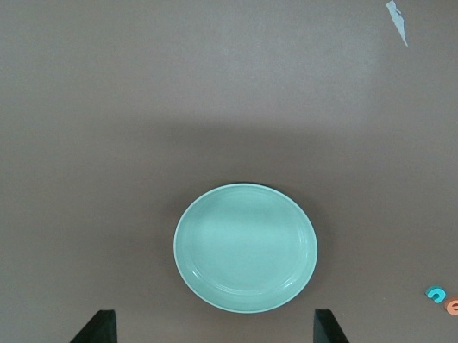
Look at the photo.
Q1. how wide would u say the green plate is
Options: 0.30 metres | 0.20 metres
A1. 0.20 metres

